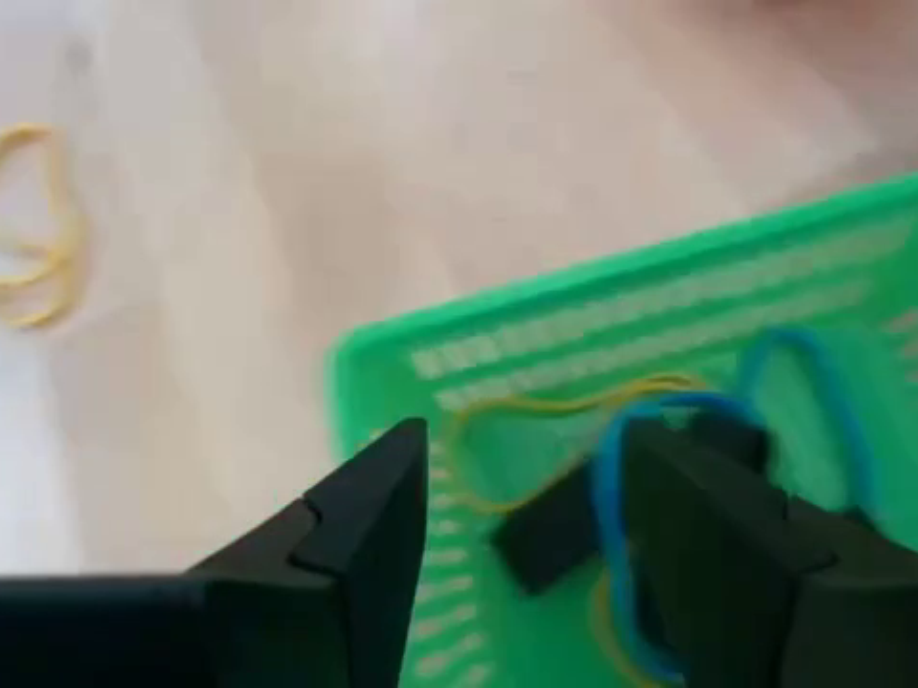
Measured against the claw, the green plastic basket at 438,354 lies left.
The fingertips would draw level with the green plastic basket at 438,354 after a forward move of 4.3 cm.
